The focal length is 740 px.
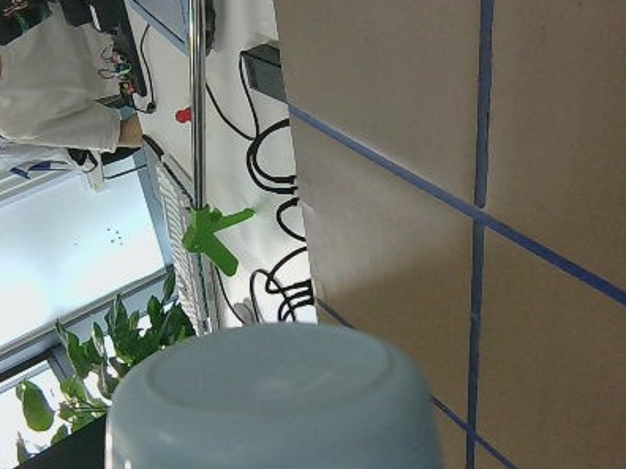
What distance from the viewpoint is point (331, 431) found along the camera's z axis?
112mm

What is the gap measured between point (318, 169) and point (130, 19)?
2.023 feet

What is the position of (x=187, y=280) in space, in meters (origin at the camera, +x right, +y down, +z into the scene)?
(-0.247, 0.090, 1.434)

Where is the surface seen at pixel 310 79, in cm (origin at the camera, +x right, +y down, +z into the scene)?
(-0.2, -13.2, 63.0)

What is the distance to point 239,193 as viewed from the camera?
3.521ft

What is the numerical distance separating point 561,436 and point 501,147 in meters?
0.231

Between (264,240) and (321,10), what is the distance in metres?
0.539

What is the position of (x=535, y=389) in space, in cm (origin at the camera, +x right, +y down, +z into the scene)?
(16.4, 11.5, 56.2)

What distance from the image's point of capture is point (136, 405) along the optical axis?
0.120 meters

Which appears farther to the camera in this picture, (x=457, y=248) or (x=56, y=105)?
(x=56, y=105)

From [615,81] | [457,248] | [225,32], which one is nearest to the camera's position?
[615,81]

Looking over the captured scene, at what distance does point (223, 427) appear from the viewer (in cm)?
11.2

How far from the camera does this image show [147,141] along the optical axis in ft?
4.383

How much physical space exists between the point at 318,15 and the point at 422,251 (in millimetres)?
206

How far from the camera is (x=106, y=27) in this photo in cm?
116.1

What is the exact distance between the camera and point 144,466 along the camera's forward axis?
11.4 centimetres

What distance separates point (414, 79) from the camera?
0.518 m

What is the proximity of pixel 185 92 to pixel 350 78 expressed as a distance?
0.541 meters

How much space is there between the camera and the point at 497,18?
0.434m

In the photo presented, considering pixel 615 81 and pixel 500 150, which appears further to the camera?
pixel 500 150

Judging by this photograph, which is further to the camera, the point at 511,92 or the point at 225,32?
the point at 225,32

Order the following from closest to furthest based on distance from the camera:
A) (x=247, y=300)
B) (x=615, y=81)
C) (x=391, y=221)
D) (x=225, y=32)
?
(x=615, y=81)
(x=391, y=221)
(x=225, y=32)
(x=247, y=300)

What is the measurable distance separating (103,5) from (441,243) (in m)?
0.800
